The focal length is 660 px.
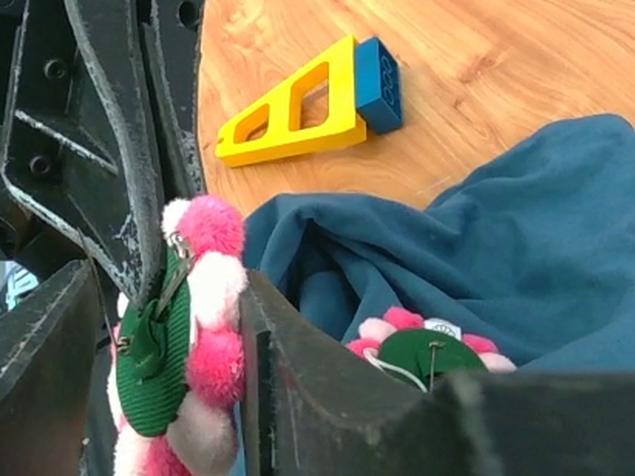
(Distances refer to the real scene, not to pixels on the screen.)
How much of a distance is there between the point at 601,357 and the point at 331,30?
15.33 inches

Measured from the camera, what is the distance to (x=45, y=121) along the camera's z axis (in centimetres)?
18.1

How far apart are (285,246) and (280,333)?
0.21 metres

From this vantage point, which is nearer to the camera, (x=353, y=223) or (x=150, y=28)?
(x=150, y=28)

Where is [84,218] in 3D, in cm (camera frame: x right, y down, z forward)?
(-6.6, -0.5, 17.9)

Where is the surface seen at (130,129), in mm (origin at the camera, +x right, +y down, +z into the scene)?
(-45, -26, 155)

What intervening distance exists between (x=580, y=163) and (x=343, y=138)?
0.15m

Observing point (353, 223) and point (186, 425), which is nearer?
point (186, 425)

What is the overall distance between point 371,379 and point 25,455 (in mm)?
46

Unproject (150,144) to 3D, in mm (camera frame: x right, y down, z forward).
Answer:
(-40, -23, 156)

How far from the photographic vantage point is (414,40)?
19.99 inches

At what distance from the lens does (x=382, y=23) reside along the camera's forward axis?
21.04 inches

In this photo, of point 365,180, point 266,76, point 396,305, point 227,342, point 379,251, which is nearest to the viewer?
point 227,342

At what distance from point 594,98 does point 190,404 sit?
0.35 metres

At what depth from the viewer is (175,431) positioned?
133 millimetres

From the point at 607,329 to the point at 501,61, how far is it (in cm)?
25.2

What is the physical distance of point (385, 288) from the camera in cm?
31.0

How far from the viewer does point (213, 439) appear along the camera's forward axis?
0.429 feet

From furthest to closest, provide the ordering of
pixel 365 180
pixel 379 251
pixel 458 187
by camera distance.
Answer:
pixel 365 180 → pixel 458 187 → pixel 379 251

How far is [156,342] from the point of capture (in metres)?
0.14

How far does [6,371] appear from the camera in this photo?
80 millimetres

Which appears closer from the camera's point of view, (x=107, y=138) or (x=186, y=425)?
(x=186, y=425)

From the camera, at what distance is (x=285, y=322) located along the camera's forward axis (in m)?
0.11
